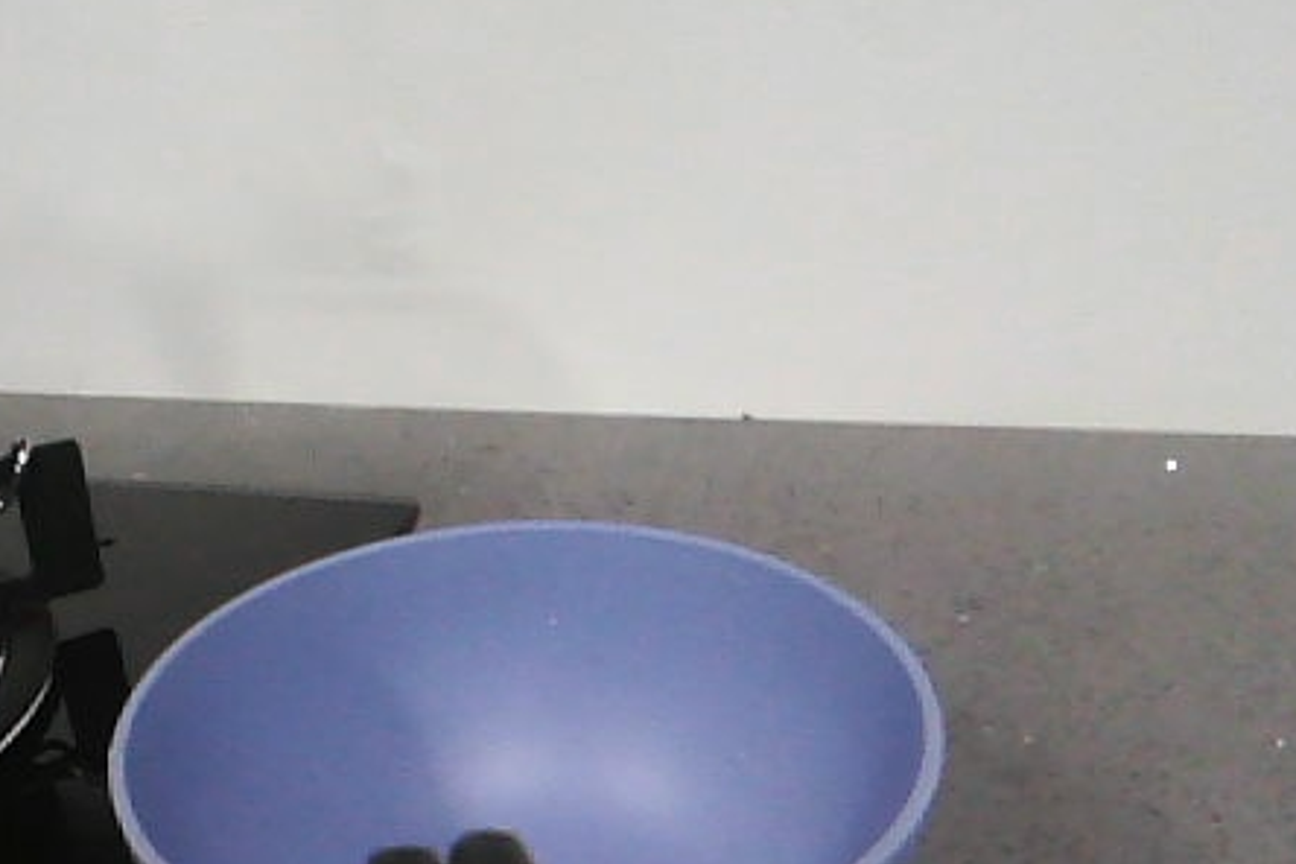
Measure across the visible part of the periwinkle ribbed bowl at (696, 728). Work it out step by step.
Actual span ≈ 13.7 cm
Edges: (114, 740), (914, 840)
Span in pixels = √((914 − 114)² + (840 − 740)²) = 806 px
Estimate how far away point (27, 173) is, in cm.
60.6
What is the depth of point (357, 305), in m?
0.596
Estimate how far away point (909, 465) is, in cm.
50.9
